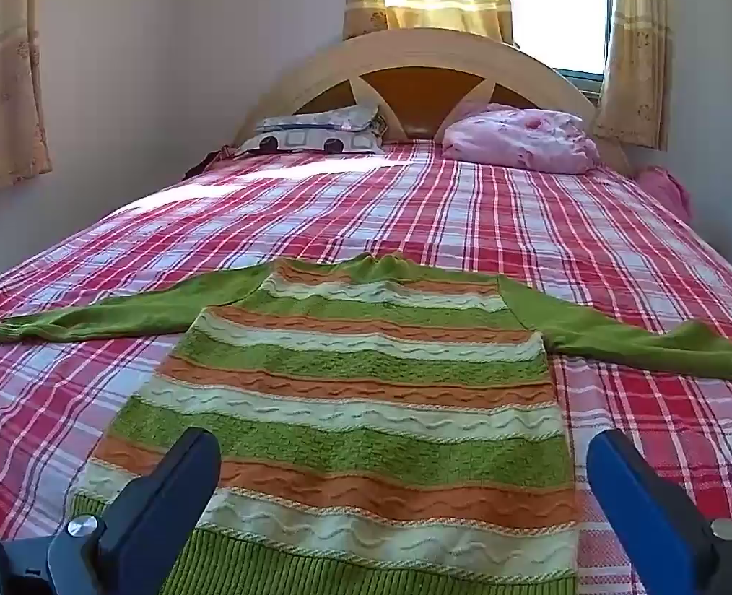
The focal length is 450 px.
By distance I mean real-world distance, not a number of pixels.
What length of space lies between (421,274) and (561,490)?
0.402 meters

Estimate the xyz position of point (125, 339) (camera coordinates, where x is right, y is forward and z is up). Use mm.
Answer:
(-307, 507, -52)

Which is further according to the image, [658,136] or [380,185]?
[658,136]

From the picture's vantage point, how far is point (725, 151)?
1574 mm

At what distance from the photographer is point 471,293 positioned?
588mm

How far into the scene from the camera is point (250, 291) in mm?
607

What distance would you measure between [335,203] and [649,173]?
144.3 cm

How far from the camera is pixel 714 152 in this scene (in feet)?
5.240

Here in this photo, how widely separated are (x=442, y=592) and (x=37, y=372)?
510 millimetres

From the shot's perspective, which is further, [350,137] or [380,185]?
[350,137]

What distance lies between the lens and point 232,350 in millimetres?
479

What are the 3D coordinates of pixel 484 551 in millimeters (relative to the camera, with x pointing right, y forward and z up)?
(76, 253, -169)

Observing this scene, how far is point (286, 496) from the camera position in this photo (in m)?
0.297

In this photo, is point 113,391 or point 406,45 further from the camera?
point 406,45

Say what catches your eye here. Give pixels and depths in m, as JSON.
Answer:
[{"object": "bed", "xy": [722, 419], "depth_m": 0.325}]

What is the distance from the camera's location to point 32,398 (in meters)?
0.393

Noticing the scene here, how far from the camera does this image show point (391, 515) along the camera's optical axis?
284mm

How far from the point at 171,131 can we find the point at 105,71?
0.607 m
